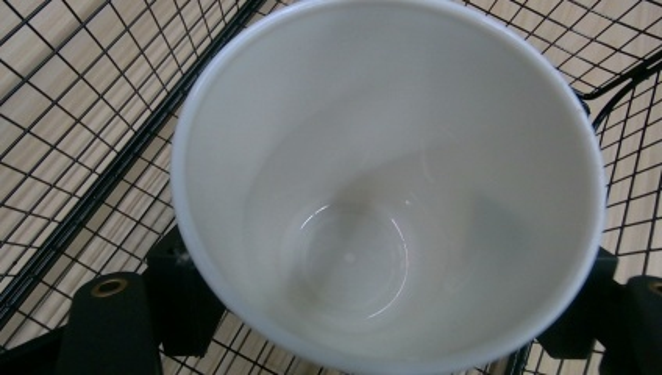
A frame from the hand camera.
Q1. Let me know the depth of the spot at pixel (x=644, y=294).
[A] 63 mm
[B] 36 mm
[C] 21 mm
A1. A

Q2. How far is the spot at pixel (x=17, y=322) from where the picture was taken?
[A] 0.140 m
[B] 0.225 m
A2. A

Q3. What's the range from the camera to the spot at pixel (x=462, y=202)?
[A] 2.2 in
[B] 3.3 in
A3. B

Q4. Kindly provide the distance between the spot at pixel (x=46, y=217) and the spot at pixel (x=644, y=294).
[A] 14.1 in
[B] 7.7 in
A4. B

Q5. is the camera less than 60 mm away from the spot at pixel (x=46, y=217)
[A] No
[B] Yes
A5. A

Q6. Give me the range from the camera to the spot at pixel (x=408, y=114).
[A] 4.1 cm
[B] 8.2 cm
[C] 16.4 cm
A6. B

